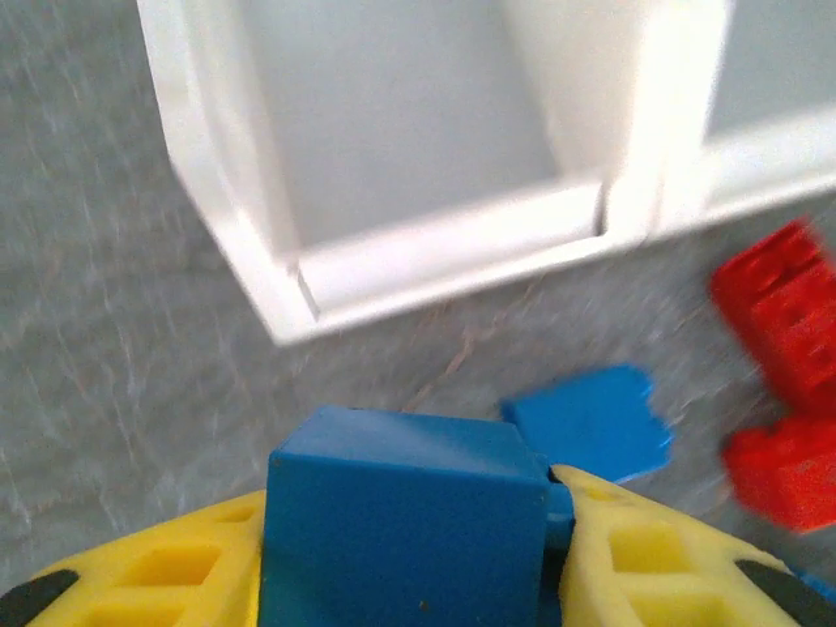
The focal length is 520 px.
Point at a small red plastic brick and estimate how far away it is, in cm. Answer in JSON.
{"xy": [779, 464], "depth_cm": 15.1}
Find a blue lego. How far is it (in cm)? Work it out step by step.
Pixel: (405, 521)
Endpoints: (265, 514), (545, 534)
Size in the image = √((545 − 265)² + (534 − 514)²) = 281 px
True size ≈ 3.7 cm
Depth = focal length × true size / size in the image = 520 × 3.7 / 281 = 6.8 cm
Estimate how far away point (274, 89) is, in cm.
19.7
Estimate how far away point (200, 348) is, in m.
0.188
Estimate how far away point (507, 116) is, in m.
0.192
